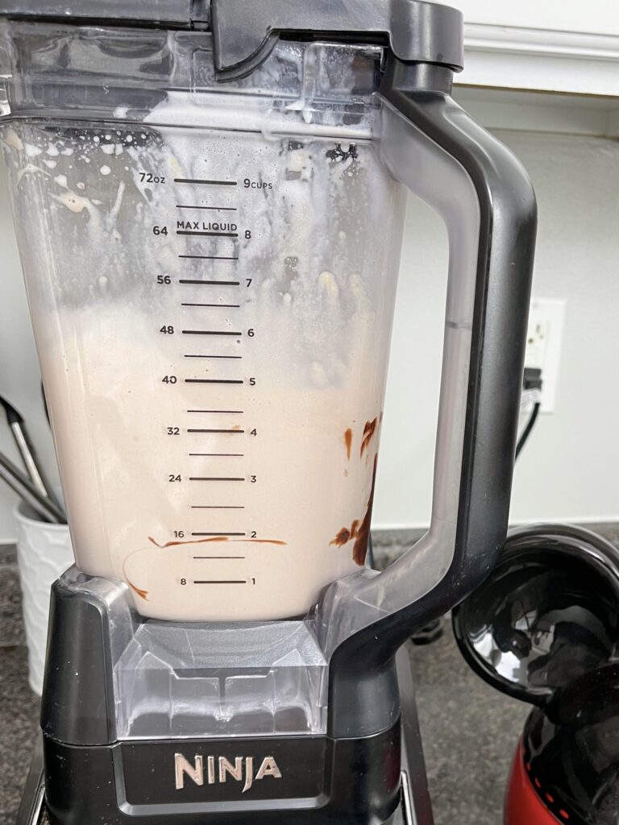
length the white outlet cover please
roughly 104 mm
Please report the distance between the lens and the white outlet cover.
roughly 980 mm
